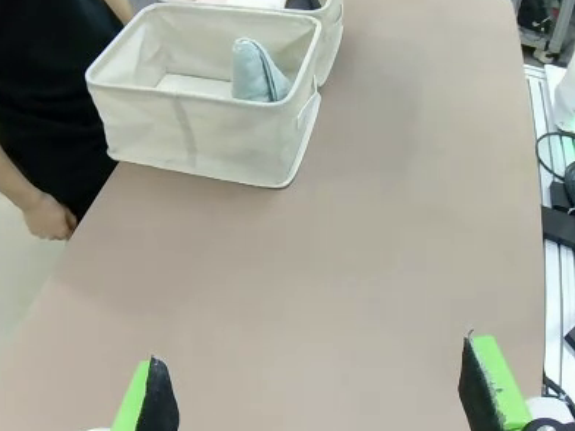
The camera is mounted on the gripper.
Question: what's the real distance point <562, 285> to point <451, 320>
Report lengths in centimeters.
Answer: 32.8 cm

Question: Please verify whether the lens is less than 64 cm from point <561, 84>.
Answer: no

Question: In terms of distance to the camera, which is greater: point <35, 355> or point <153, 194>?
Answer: point <153, 194>

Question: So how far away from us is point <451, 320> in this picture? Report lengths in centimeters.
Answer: 58.5 cm

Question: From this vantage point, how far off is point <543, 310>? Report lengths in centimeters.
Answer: 59.0 cm

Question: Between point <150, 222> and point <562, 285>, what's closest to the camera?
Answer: point <150, 222>

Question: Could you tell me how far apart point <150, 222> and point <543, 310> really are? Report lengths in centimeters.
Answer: 50.4 cm

